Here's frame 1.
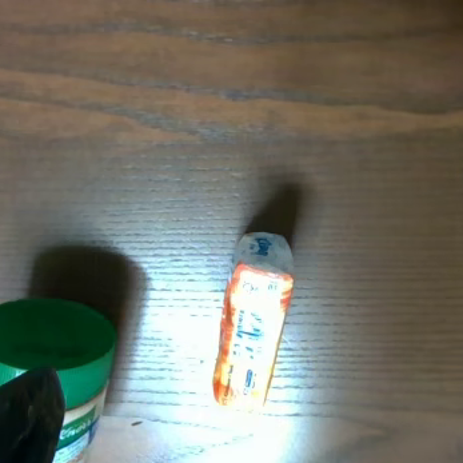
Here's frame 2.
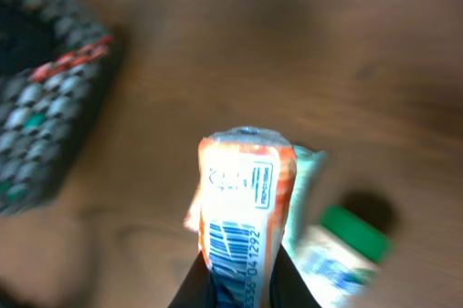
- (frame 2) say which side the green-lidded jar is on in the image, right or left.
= right
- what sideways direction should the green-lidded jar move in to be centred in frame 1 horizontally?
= right
